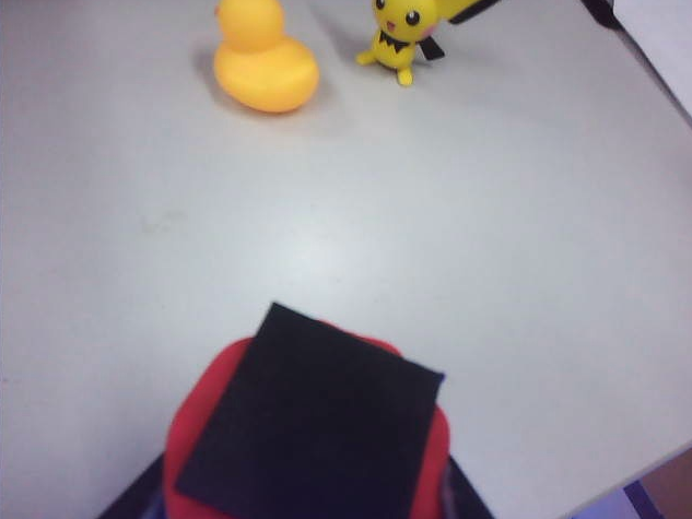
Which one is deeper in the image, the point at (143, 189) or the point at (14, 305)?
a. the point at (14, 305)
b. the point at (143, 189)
b
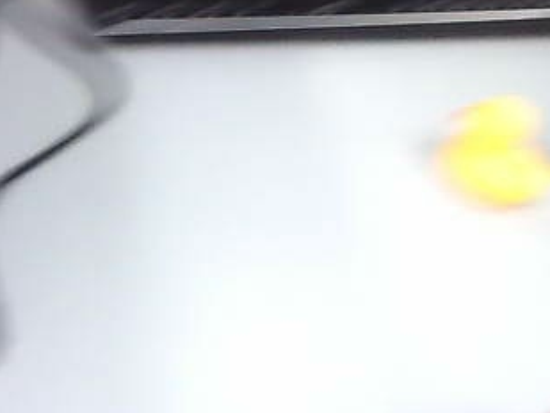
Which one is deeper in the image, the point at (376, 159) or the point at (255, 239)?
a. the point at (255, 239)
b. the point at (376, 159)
b
